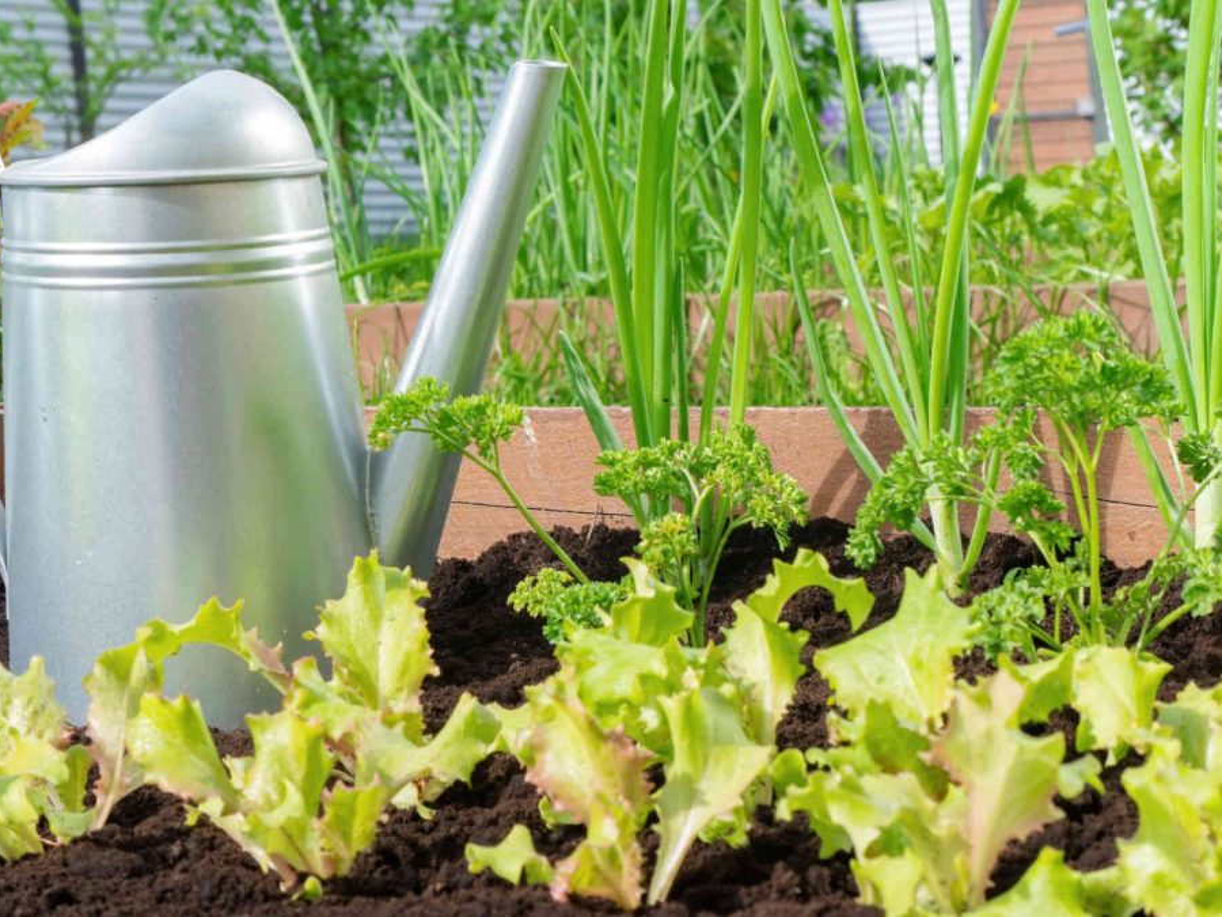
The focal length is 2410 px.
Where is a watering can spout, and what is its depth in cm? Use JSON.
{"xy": [465, 311], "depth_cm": 89.1}
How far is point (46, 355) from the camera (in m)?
0.83
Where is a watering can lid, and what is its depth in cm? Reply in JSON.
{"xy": [188, 141], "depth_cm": 81.2}
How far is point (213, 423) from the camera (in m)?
0.82
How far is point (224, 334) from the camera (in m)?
0.82
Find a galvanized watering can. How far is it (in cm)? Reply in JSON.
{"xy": [190, 367], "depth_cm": 82.0}
